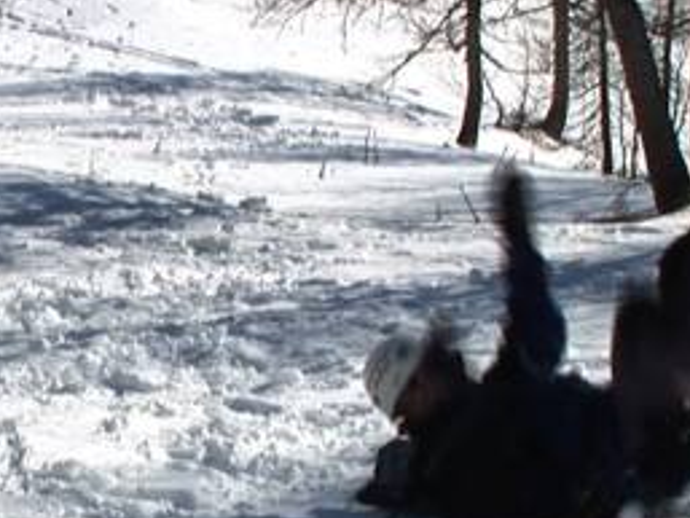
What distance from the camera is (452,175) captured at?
16000 mm

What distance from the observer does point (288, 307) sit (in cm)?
900

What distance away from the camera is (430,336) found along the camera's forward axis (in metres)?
5.28

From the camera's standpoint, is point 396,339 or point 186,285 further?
point 186,285

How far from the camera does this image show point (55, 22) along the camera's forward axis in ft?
106

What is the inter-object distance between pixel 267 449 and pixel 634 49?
7.72 meters

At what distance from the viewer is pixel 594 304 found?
9.10 m

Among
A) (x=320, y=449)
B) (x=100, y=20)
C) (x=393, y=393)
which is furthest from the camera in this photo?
(x=100, y=20)

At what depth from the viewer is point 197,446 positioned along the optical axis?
20.2ft

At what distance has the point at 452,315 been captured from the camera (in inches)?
348

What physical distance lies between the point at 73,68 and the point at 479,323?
20.1 meters

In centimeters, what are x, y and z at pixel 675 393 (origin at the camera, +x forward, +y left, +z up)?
(511, -96, -39)

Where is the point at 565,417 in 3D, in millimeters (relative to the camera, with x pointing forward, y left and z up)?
(5069, -637, -462)

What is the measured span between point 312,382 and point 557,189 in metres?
8.47

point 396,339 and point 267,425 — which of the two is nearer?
point 396,339

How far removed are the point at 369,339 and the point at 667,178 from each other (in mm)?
5509

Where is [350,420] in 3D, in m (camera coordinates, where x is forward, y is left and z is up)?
(6.68, -0.02, -0.63)

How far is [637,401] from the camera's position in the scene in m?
5.08

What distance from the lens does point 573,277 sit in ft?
32.6

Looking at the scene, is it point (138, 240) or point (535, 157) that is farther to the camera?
point (535, 157)

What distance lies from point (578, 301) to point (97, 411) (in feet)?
11.0

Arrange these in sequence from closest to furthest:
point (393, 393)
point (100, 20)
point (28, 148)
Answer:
point (393, 393) < point (28, 148) < point (100, 20)

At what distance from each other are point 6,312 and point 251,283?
152cm
